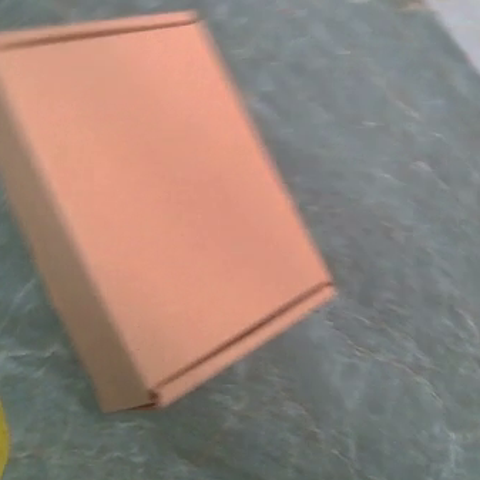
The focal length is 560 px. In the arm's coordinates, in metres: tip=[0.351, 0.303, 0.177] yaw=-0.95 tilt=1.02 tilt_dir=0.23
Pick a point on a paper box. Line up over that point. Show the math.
Paper box: pixel (141, 200)
Spot straight below the gripper: (67, 452)
Error right in the image ≈ 0.004 m
Error up in the image ≈ 0.091 m
Image right, in the arm's axes = (cos(yaw), sin(yaw)) = (cos(-0.95), sin(-0.95)) = (0.582, -0.813)
Image up, in the arm's axes = (-sin(yaw), cos(yaw)) = (0.813, 0.582)
Move = error right × image right + error up × image up = 0.004 × (0.582, -0.813) + 0.091 × (0.813, 0.582) = (0.076, 0.050) m
Goal = tip + move = (0.351, 0.303) + (0.076, 0.050) = (0.427, 0.353) m
Length of the move = √(0.076² + 0.050²) = 0.091 m
Lined up before the move (within 0.02 m)? 0.091 ≥ 0.02, so no
